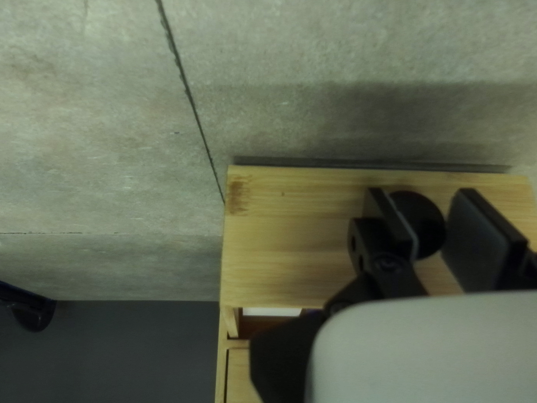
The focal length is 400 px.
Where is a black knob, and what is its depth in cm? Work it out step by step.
Location: (420, 222)
Opposite edges: (410, 191), (435, 251)
Size in the image = √((435 − 410)² + (251 − 191)²) = 65 px
Real size ≈ 2.7 cm
Distance = focal length × real size ÷ size in the image = 400 × 2.7 ÷ 65 = 16.6 cm
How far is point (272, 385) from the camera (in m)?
0.089
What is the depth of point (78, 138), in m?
0.194
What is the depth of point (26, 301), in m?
0.540
